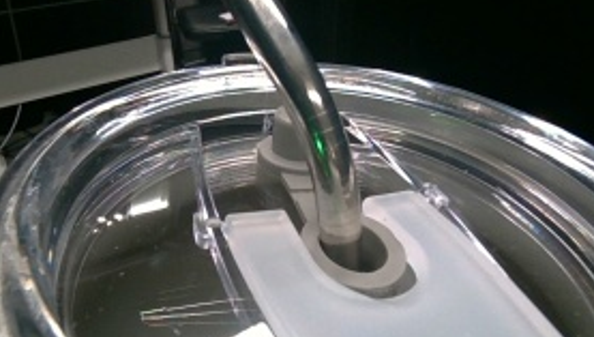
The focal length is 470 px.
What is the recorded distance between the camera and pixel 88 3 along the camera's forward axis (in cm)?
174.4

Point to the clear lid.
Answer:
[384, 299]

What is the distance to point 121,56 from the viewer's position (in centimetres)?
187.8

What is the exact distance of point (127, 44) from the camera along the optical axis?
1873 millimetres

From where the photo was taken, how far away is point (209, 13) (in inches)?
81.70

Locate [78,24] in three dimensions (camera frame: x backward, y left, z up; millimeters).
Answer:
(-1753, 831, 545)

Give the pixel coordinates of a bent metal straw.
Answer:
[299,86]

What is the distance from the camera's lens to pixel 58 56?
68.47 inches

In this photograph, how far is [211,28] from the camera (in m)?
1.975

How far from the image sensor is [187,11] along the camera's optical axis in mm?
2070

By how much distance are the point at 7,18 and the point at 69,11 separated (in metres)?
0.210

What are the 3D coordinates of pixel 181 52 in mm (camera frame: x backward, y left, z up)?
(-2047, 510, 507)

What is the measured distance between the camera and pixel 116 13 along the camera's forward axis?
182.0cm
